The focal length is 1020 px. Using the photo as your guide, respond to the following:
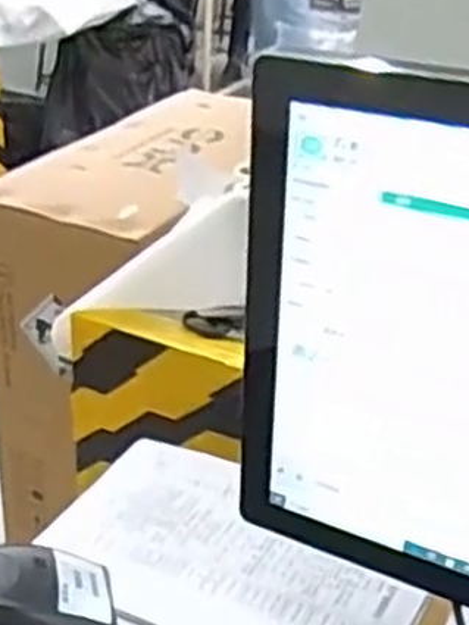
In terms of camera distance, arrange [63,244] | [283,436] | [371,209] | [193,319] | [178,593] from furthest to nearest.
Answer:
[63,244], [193,319], [178,593], [283,436], [371,209]

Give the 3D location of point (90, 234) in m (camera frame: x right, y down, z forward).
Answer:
(-0.224, -0.119, 1.607)

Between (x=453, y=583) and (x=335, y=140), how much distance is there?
0.284m

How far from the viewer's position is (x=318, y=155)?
1.900 ft

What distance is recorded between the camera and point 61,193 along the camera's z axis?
1.626 metres

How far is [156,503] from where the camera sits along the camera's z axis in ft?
2.783

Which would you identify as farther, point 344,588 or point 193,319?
point 193,319

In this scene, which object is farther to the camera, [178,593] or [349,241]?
[178,593]

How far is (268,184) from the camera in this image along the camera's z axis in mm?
595

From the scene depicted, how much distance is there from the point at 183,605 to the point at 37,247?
978 mm

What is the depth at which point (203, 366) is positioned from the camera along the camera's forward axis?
38.40 inches

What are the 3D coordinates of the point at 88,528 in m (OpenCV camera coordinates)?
(-0.120, 0.176, 0.819)

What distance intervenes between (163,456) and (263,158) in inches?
15.05

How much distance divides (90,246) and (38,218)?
8.9cm

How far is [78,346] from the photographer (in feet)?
3.349

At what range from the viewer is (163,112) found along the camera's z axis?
1.927 meters

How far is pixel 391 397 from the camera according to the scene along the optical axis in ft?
2.039

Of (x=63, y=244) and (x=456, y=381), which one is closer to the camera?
(x=456, y=381)

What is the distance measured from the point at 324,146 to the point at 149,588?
1.189 ft

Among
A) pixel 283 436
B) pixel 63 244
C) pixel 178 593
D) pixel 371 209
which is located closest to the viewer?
pixel 371 209

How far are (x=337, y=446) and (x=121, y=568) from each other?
229 millimetres

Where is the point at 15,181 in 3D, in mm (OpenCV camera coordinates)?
(-345, -203, 1635)

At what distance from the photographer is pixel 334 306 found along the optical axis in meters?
0.612
